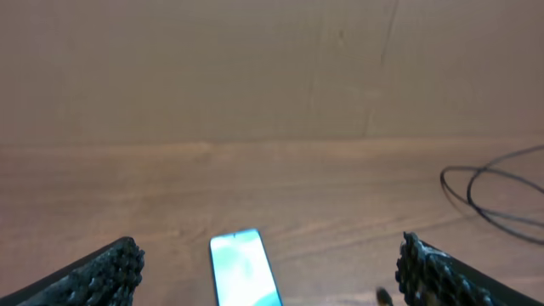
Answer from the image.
### Distance and direction, both horizontal and vertical, from the gripper's aim to the phone at [246, 288]? Measure in cm. Count right and down as positive.
[-3.2, 23.3]

### would 7 centimetres of forward travel leave the gripper short of the phone at [246, 288]
Yes or no?
Yes

